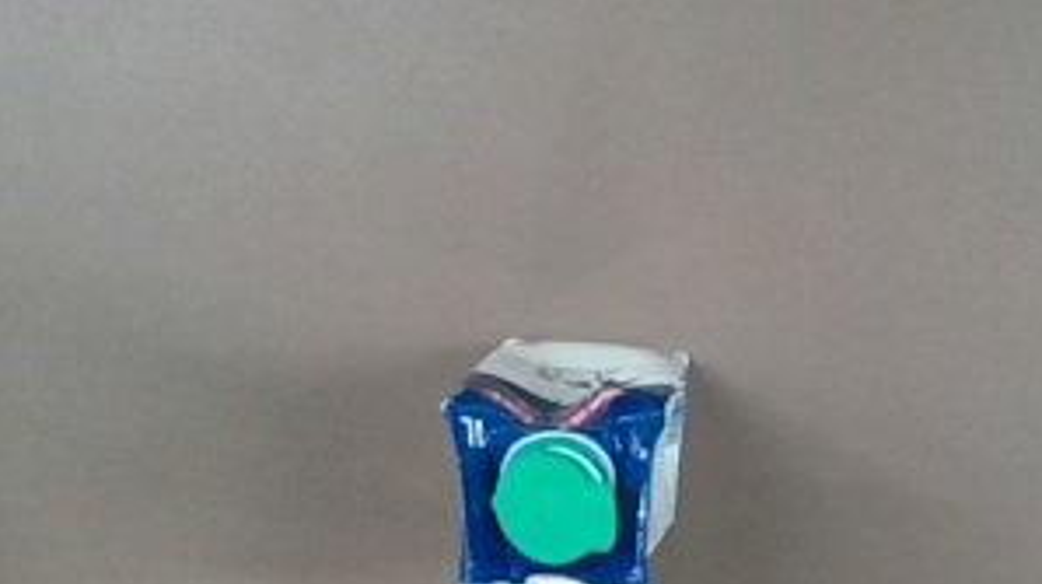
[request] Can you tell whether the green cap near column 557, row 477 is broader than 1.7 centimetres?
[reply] yes
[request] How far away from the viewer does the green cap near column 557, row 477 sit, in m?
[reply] 0.337
